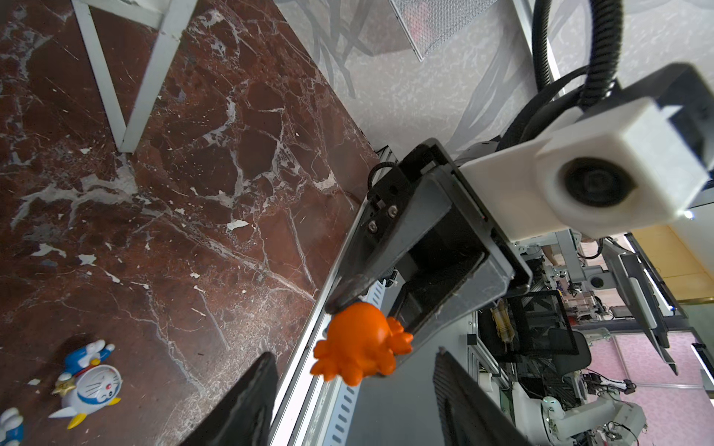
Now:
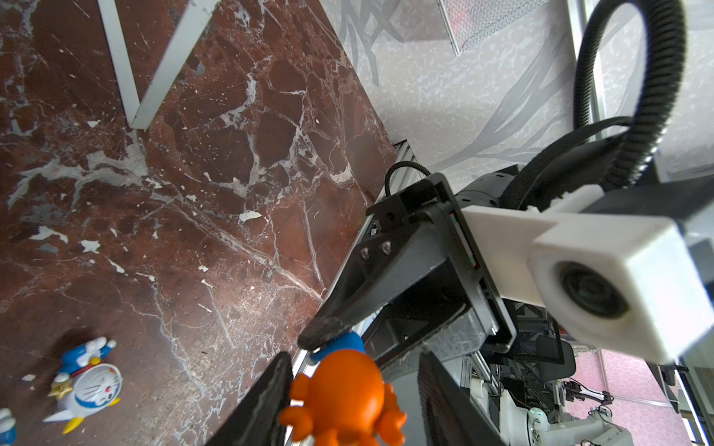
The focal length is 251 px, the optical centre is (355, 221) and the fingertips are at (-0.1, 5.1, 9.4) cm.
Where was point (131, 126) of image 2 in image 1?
[119, 150]
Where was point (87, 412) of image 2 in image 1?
[90, 408]
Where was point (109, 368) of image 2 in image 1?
[108, 368]
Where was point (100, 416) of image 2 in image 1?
[103, 417]
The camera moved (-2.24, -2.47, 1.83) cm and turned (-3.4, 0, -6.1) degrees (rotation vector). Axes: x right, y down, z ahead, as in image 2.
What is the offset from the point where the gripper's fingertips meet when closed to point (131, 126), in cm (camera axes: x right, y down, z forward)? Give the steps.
Same point in image 1: (119, 150)
Lens distortion: small
With the camera's turn undone = (119, 150) rotated by (3.4, 0, 6.1) degrees = (124, 108)
Parallax in y = 108 − 126 = -18 px
Pixels from centre = 108 − 221 = -113 px
Depth = (focal length × move down − pixels from centre × move ahead) / parallax = (251 × (-2.47) − (-113) × 1.83) / (-18) = (-619.97 − (-206.79)) / (-18) = -413.18 / (-18) = 23.0 cm
Right of the camera ≈ -20.7 cm
Down from the camera ≈ -8.2 cm
From the fingertips = (right, down, depth) − fingertips = (-20.7, -8.2, 23.0) − (-0.1, 5.1, 9.4) = (-20.6, -13.3, 13.6) cm
Would closing now pinch that exact spot? no
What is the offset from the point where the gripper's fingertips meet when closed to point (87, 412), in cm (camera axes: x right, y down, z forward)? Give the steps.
Same point in image 1: (90, 408)
Lens distortion: small
With the camera's turn undone = (90, 408) rotated by (3.4, 0, 6.1) degrees = (83, 358)
Parallax in y = 358 − 412 = -54 px
Pixels from centre = 358 − 221 = 137 px
Depth = (focal length × move down − pixels from centre × move ahead) / parallax = (251 × (-2.47) − 137 × 1.83) / (-54) = (-619.97 − 250.71) / (-54) = -870.68 / (-54) = 16.1 cm
Right of the camera ≈ -17.3 cm
Down from the camera ≈ 11.5 cm
From the fingertips = (right, down, depth) − fingertips = (-17.3, 11.5, 16.1) − (-0.1, 5.1, 9.4) = (-17.2, 6.4, 6.7) cm
Would closing now pinch that exact spot? no
